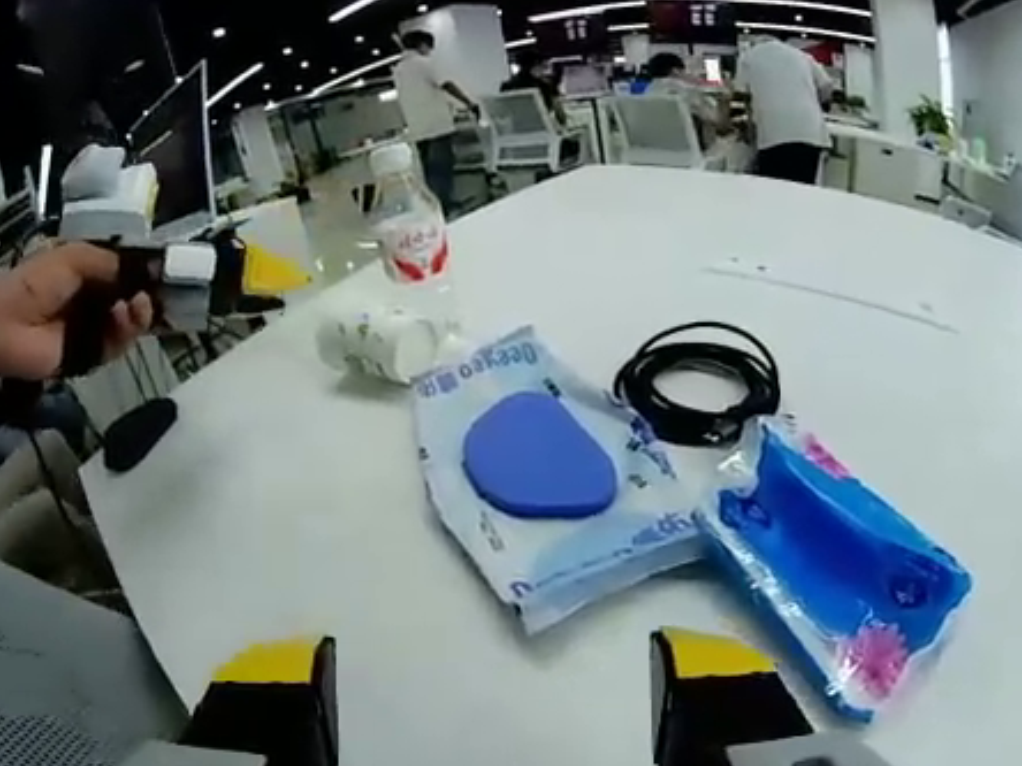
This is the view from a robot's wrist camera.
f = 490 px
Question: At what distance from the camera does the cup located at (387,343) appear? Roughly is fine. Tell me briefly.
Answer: About 0.35m.

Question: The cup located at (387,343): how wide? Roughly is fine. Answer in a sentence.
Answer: I'd say 0.05m.

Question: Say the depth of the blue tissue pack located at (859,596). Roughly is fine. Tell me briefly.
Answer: 0.15m, roughly.

